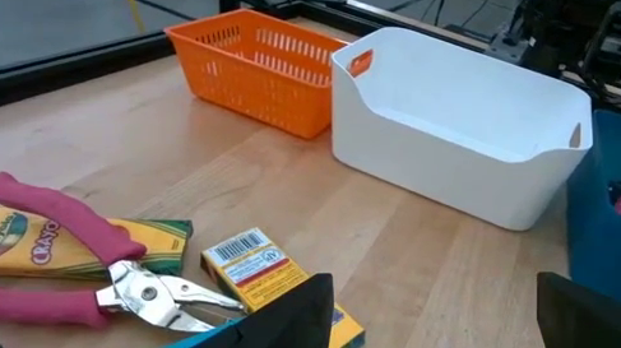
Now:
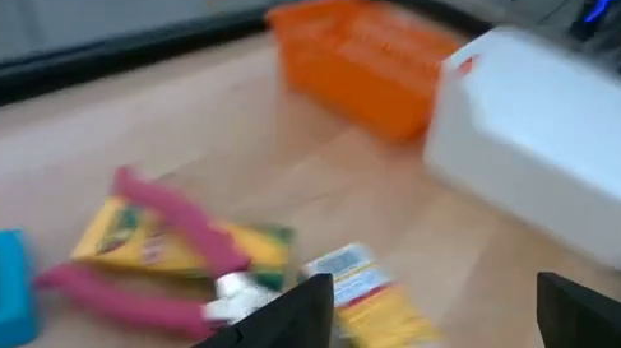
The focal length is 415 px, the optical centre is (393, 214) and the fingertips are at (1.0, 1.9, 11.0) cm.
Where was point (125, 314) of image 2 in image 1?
[11, 311]
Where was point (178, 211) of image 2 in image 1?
[61, 211]
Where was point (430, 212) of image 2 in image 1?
[334, 194]
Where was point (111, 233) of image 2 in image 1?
out of view
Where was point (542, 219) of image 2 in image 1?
[441, 191]
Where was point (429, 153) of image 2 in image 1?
[333, 143]
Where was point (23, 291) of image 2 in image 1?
out of view
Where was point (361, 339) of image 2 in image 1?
[256, 309]
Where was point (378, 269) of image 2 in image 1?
[278, 248]
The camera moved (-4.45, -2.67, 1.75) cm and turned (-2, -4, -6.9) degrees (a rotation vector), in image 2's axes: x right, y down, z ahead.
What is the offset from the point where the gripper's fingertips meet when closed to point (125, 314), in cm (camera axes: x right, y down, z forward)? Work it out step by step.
In image 1: (11, 311)
Lens distortion: small
Without the rotation = (11, 311) rotated by (2, 4, 6.9) degrees = (56, 249)
Parallax in x = 56 − 125 = -69 px
Pixels from centre = 56 − 393 = -337 px
Depth = (focal length × move right − pixels from centre × move ahead) ÷ parallax = (415 × (-4.45) − (-337) × 1.75) ÷ (-69) = (-1846.75 − (-589.75)) ÷ (-69) = -1257 ÷ (-69) = 18.2 cm
Right of the camera ≈ -11.9 cm
Down from the camera ≈ 4.5 cm
From the fingertips = (right, down, depth) − fingertips = (-11.9, 4.5, 18.2) − (1.0, 1.9, 11.0) = (-12.9, 2.6, 7.2) cm
Is that point where the fingertips would close? no
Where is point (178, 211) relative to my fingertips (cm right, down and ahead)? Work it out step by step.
In image 1: (61, 211)
Lens distortion: small
Without the rotation = (61, 211) rotated by (2, 4, 6.9) degrees = (109, 161)
Parallax in x = 109 − 178 = -69 px
Pixels from centre = 109 − 393 = -284 px
Depth = (focal length × move right − pixels from centre × move ahead) ÷ parallax = (415 × (-4.45) − (-284) × 1.75) ÷ (-69) = (-1846.75 − (-497)) ÷ (-69) = -1349.75 ÷ (-69) = 19.6 cm
Right of the camera = (x − centre x) × depth ÷ focal length = (178 − 393) × 19.6 ÷ 415 = -10.2 cm
Down from the camera = (y − centre y) × depth ÷ focal length = (211 − 214) × 19.6 ÷ 415 = -0.1 cm
From the fingertips = (right, down, depth) − fingertips = (-10.2, -0.1, 19.6) − (1.0, 1.9, 11.0) = (-11.2, -2.0, 8.6) cm
Is that point where the fingertips would close? no
